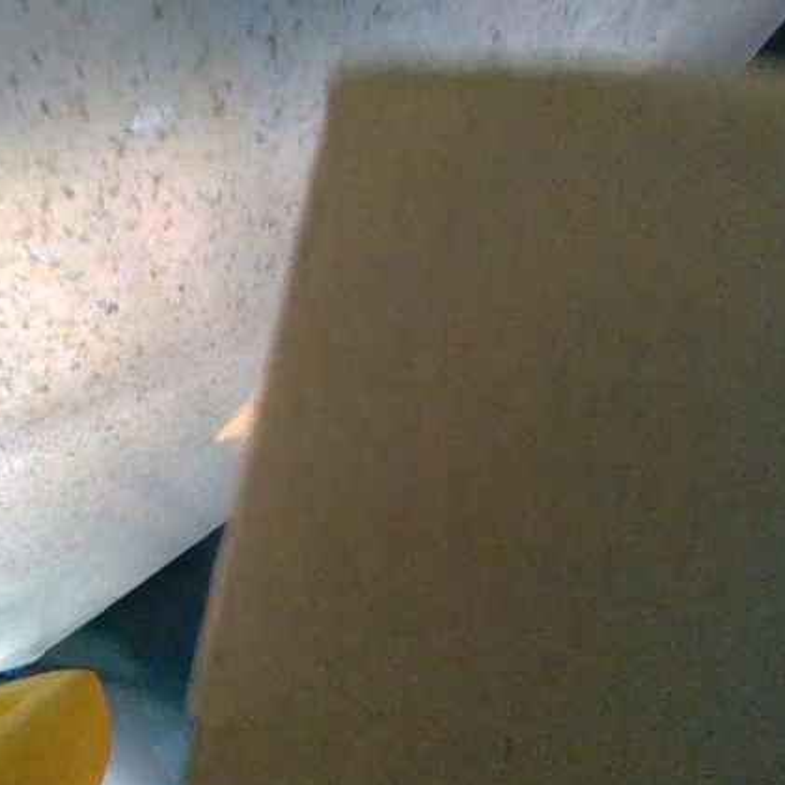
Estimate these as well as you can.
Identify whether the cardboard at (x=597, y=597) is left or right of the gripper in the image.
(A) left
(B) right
B
